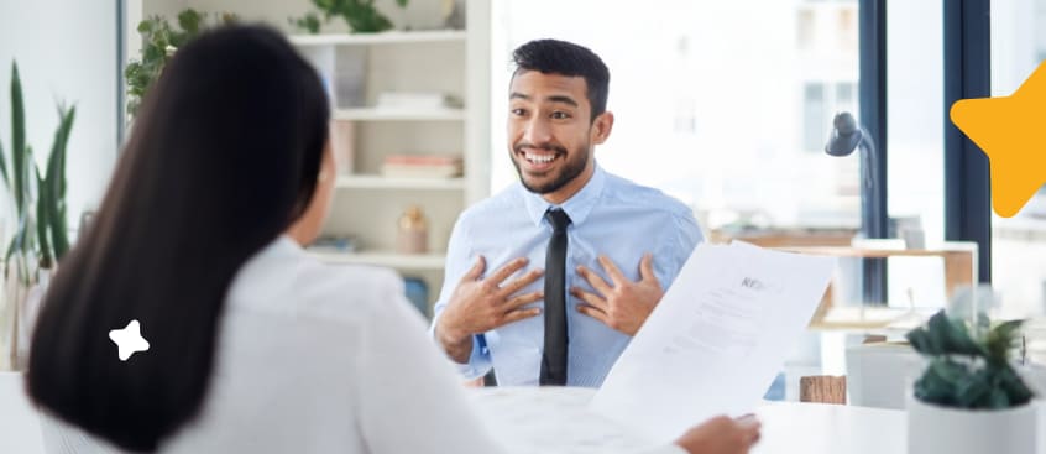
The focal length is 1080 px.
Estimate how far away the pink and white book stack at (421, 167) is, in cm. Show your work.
Opposite edges: (381, 166), (462, 166)
Real size ≈ 33.2 cm
Size in the image = 462 − 381 = 81 px
Distance from the camera = focal length × real size ÷ size in the image = 1080 × 33.2 ÷ 81 = 442.7 cm
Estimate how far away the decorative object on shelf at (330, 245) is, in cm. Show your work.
Opposite edges: (311, 243), (356, 246)
Real size ≈ 19.3 cm
Size in the image = √((356 − 311)² + (246 − 243)²) = 45 px
Distance from the camera = focal length × real size ÷ size in the image = 1080 × 19.3 ÷ 45 = 463.2 cm
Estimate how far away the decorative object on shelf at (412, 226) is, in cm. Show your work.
Opposite edges: (413, 205), (413, 254)
Real size ≈ 20.4 cm
Size in the image = 254 − 205 = 49 px
Distance from the camera = focal length × real size ÷ size in the image = 1080 × 20.4 ÷ 49 = 449.6 cm
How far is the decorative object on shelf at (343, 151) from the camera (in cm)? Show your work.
Opposite edges: (342, 120), (344, 175)
Real size ≈ 23.4 cm
Size in the image = √((344 − 342)² + (175 − 120)²) = 55 px
Distance from the camera = focal length × real size ÷ size in the image = 1080 × 23.4 ÷ 55 = 459.5 cm
